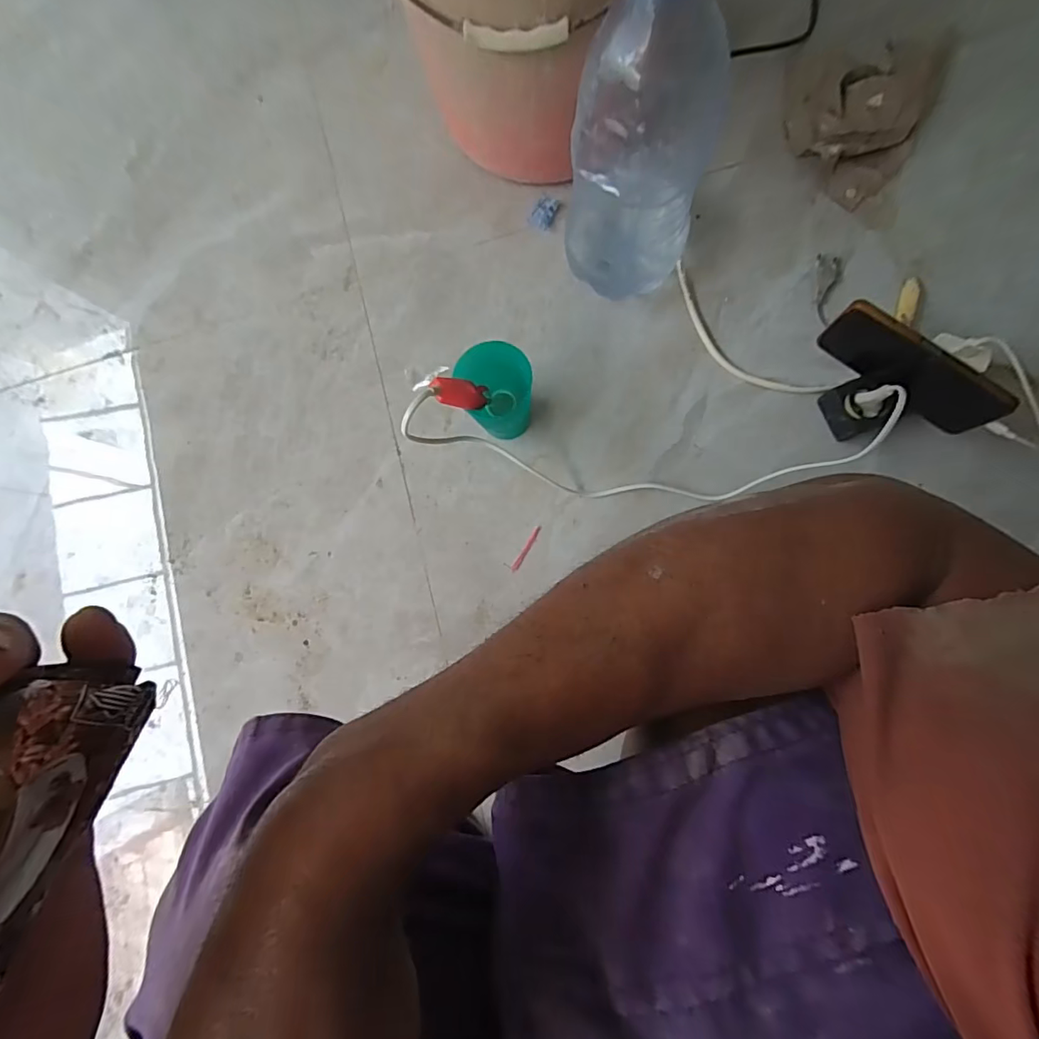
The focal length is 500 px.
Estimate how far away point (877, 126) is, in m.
0.553
